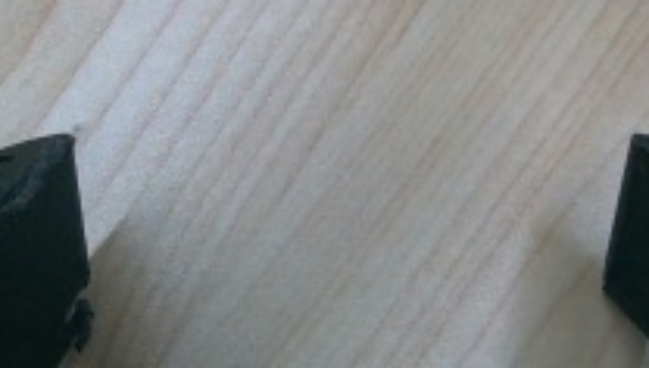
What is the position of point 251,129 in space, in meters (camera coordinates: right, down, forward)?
(-0.012, -0.009, 0.111)

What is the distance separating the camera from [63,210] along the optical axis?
0.081 metres

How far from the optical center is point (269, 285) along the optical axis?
100 mm

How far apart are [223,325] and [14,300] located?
1.39 inches

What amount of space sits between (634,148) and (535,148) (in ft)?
0.092

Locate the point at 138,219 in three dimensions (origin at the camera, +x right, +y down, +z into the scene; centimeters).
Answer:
(-2.9, 0.6, 10.4)

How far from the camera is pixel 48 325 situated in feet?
0.247

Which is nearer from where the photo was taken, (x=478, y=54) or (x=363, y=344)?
(x=363, y=344)

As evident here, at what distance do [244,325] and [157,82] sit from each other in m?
0.044

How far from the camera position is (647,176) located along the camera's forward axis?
8.0cm

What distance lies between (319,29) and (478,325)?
2.24 inches

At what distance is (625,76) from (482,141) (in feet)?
0.096

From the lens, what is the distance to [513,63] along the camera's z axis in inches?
4.65

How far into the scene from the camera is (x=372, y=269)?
0.102 metres

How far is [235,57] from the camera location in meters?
0.116

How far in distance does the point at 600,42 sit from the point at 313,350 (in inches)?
2.91

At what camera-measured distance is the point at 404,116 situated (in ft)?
0.370

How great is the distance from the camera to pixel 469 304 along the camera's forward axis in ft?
0.329

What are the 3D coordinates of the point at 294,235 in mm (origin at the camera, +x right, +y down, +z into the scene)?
(-5, 8, 104)
